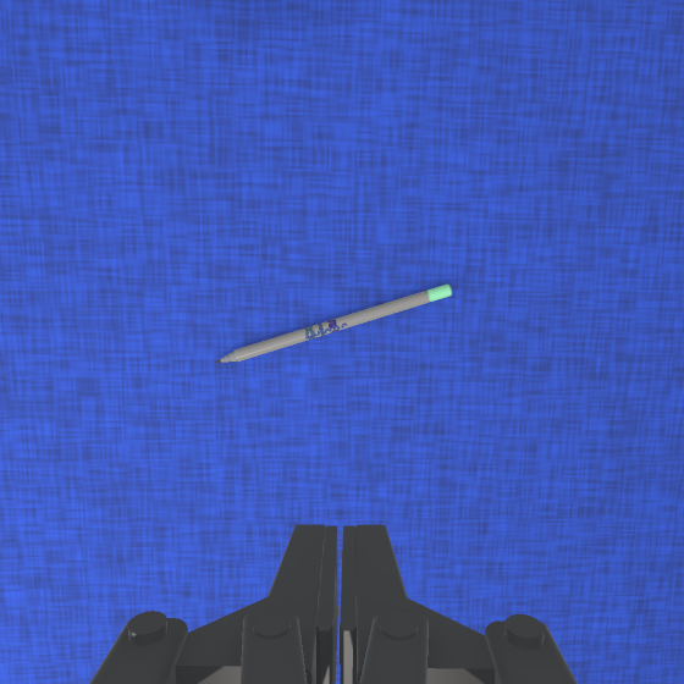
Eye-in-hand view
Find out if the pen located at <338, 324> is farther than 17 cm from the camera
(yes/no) Yes.
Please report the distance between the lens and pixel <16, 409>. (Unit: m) Close to 0.382 m.
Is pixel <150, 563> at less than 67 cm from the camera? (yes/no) Yes.
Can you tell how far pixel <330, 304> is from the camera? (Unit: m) I'd estimate 0.381 m.
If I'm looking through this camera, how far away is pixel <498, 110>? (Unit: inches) Around 14.5 in.
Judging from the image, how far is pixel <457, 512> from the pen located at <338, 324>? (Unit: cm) It's about 14.8 cm.
